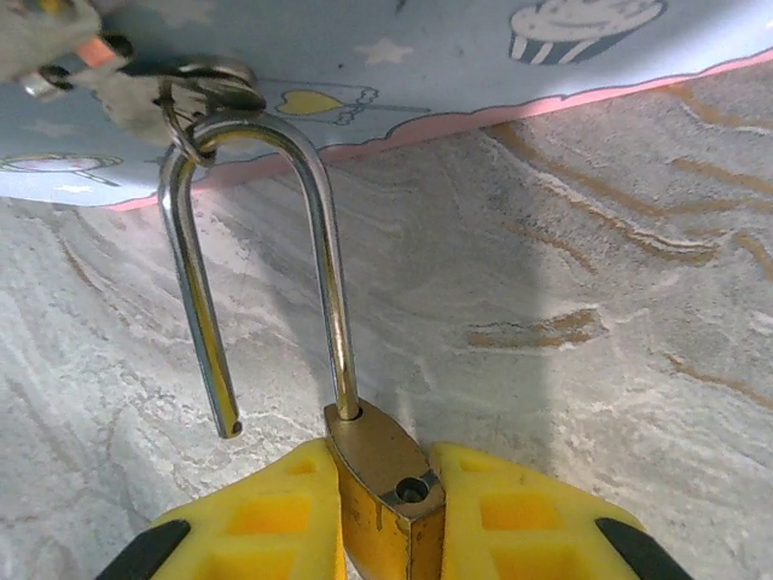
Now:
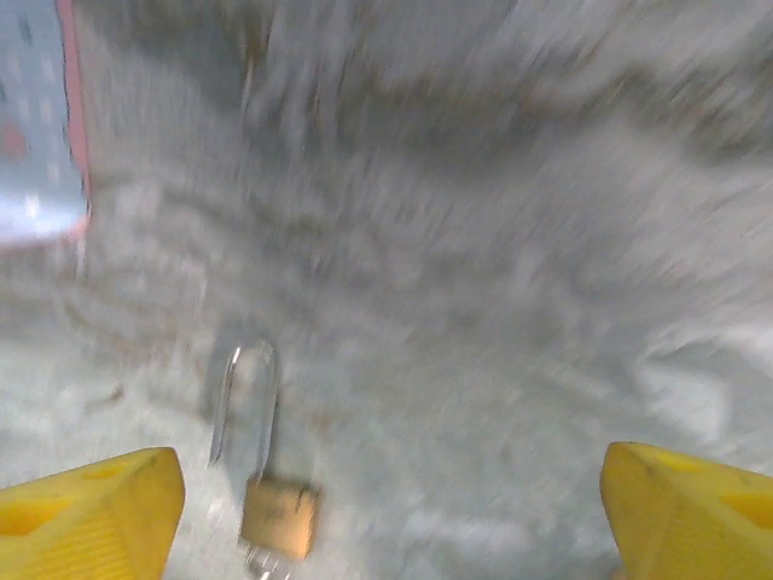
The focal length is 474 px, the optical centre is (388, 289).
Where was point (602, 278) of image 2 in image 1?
out of view
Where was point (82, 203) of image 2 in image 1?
out of view
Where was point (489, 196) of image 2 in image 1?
out of view
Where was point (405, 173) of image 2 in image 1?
out of view
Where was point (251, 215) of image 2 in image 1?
out of view
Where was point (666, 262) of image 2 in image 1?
out of view
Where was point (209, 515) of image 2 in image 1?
out of view
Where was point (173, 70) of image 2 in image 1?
out of view
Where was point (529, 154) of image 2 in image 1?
out of view
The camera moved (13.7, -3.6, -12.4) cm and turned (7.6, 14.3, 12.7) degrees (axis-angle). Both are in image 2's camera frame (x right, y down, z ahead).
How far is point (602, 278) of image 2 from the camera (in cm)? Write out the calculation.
Match in image 1: out of view, so can't triangulate
Estimated depth: about 16.6 cm
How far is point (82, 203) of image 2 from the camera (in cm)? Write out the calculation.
Match in image 1: out of view, so can't triangulate
Estimated depth: about 21.7 cm
